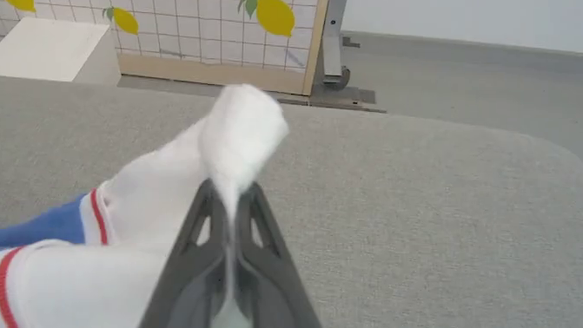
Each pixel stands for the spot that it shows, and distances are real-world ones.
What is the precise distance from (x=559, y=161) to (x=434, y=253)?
20.8 cm

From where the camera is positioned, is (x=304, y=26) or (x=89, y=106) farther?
(x=304, y=26)

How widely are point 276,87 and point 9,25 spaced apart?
66.8cm

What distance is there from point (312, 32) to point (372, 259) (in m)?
0.66

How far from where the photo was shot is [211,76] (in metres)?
1.01

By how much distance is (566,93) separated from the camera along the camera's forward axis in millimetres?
1150

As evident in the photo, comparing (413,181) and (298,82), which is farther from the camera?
(298,82)

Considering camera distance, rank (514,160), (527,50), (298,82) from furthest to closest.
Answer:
(527,50)
(298,82)
(514,160)

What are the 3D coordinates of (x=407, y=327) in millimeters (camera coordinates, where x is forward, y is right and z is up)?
(321, 79, -114)

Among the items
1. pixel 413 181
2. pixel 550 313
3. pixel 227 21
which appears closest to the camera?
pixel 550 313

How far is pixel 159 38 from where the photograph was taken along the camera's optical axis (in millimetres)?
942

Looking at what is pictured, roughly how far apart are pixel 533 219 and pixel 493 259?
0.07 m

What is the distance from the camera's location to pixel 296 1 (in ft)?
2.82

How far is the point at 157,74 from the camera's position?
1016 mm

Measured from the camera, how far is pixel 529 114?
3.562ft

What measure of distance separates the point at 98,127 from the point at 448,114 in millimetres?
846

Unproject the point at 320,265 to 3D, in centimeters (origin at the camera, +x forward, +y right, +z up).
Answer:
(34.1, 2.1, -7.8)

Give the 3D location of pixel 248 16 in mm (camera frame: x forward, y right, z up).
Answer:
(892, -89, 310)

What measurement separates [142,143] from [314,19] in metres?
0.59

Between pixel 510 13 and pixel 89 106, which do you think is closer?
pixel 89 106

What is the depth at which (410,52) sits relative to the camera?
1.15 meters

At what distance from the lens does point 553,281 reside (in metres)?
0.37

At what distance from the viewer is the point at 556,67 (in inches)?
45.77
